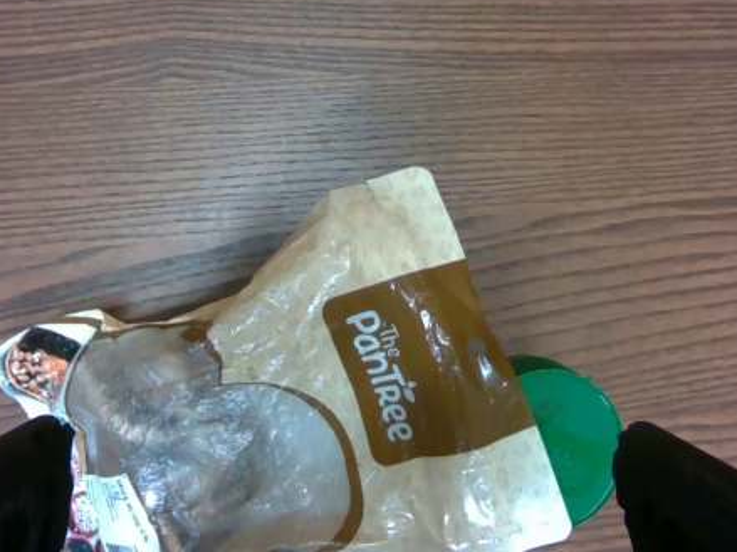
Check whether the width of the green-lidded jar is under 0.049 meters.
Yes.
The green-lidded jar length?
0.058 meters.
